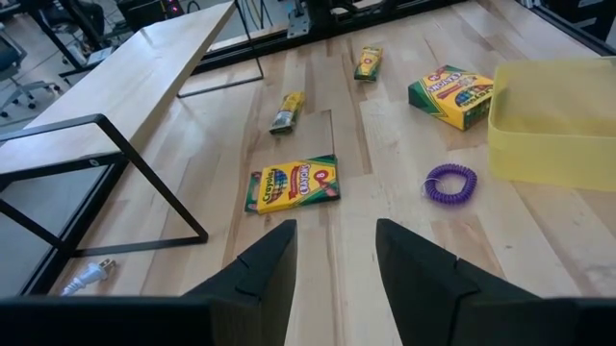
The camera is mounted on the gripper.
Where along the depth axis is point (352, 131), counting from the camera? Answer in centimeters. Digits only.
43.6
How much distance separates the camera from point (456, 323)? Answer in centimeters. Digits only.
6.0
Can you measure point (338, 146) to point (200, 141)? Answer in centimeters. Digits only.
24.6
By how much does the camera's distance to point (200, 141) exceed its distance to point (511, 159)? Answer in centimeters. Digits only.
23.6
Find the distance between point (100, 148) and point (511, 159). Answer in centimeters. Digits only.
37.5
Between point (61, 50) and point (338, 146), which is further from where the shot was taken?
point (61, 50)
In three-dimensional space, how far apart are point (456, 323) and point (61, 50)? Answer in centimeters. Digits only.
470.3
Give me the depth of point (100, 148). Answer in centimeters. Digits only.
27.4
